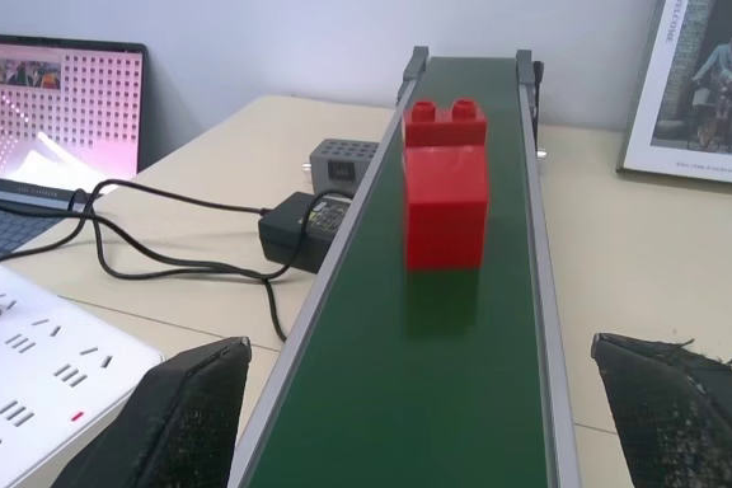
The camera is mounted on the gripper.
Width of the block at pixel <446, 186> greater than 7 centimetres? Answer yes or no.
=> no
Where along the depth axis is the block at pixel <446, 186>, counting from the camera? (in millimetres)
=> 193 millimetres
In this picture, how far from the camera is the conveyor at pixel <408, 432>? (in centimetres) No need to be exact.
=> 15 centimetres
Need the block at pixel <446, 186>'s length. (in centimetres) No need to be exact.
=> 6 centimetres
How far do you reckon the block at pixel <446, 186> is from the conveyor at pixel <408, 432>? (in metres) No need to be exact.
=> 0.10 metres
